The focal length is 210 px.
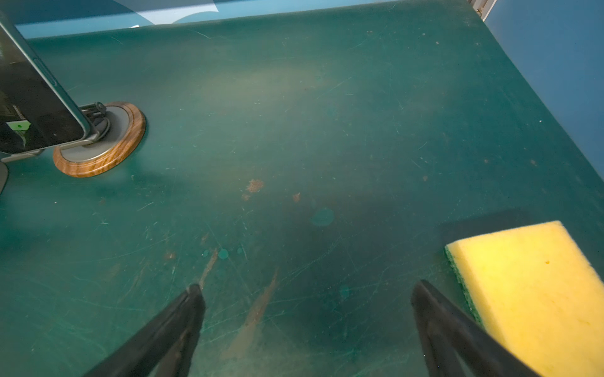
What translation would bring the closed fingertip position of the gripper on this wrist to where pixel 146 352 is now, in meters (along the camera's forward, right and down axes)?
(-0.031, -0.046, -0.001)

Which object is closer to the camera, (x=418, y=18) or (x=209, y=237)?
(x=209, y=237)

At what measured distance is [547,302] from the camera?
4.89 inches

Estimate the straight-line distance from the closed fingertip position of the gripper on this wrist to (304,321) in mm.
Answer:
70

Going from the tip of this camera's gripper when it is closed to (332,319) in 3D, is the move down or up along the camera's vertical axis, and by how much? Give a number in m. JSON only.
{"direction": "down", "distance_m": 0.044}

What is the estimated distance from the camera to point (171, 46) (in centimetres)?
31.2

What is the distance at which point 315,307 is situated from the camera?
5.94 inches

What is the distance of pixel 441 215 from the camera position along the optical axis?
0.568 ft

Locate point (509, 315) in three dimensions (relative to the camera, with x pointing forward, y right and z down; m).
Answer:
(0.124, 0.120, 0.077)

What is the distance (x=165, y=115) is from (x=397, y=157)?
25.9cm

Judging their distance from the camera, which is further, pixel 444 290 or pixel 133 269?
pixel 133 269

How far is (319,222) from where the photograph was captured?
17.8 cm

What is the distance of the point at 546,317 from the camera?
121 millimetres

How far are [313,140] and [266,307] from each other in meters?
0.143

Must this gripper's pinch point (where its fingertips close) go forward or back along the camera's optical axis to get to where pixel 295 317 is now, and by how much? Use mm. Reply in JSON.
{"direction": "forward", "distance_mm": 55}

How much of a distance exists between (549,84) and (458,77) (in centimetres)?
8.8

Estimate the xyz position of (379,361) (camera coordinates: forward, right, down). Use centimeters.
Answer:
(13.5, 4.9, 11.1)

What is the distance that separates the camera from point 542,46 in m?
0.239

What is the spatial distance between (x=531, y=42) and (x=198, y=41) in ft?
1.411

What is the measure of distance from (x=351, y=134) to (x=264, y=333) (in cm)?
17.5

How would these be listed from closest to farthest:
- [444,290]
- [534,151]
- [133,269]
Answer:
1. [444,290]
2. [133,269]
3. [534,151]

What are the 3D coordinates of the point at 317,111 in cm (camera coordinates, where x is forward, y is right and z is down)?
(23.4, 1.6, -6.5)

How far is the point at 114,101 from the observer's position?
0.821 feet

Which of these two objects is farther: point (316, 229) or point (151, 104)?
point (151, 104)

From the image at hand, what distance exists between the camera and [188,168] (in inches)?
8.36

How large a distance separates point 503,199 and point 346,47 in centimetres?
23.3

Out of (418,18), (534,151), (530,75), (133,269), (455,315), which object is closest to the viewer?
(455,315)
